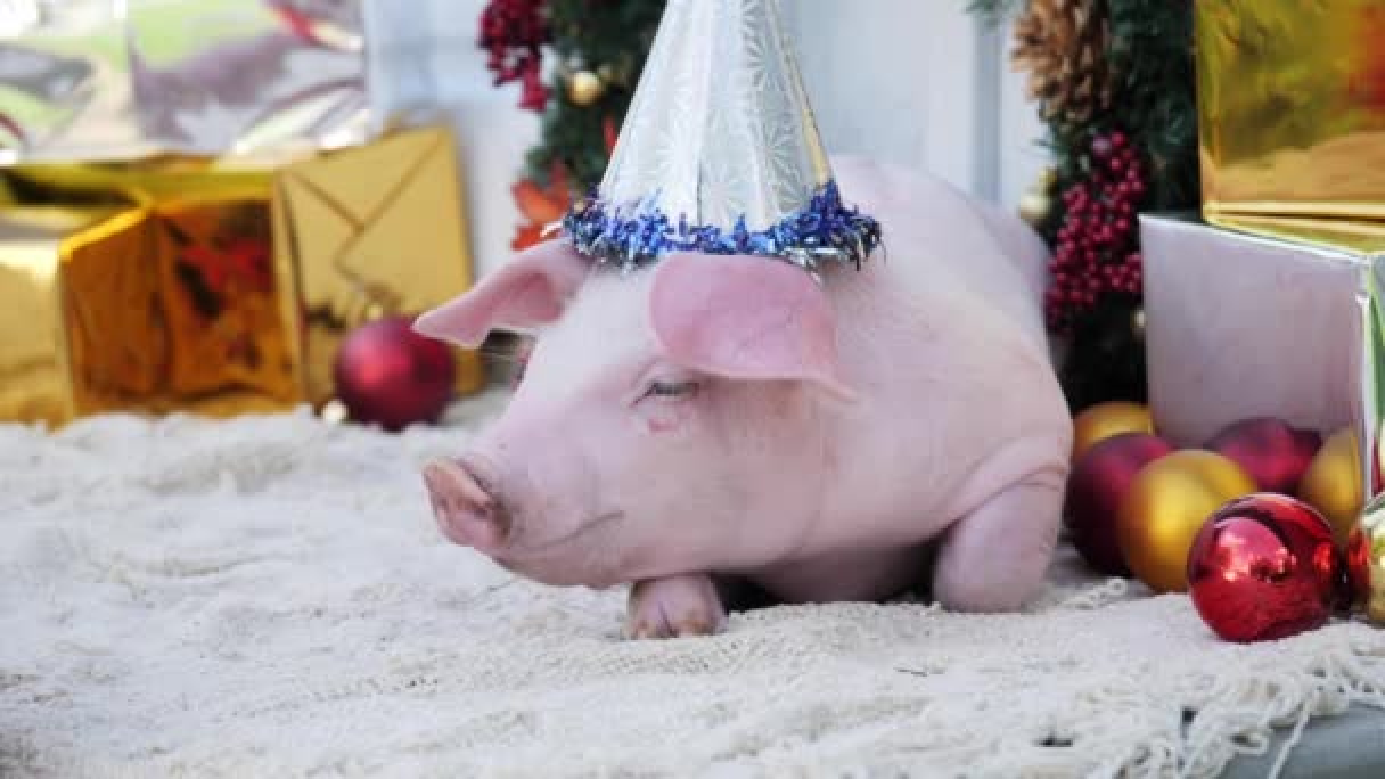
i need the depth for the pig at (775, 420)
In metres, please.
approximately 1.45 m
How far does the camera sit from point (338, 162), in metres?
approximately 2.26 m
Estimate the distance between the camera and the gold ornament ball at (1174, 513). In metres, please.
approximately 1.53 m
Compare the glittery red bauble at (1265, 568) with the pink gift box at (1254, 331): which one is closer to the camera?
the glittery red bauble
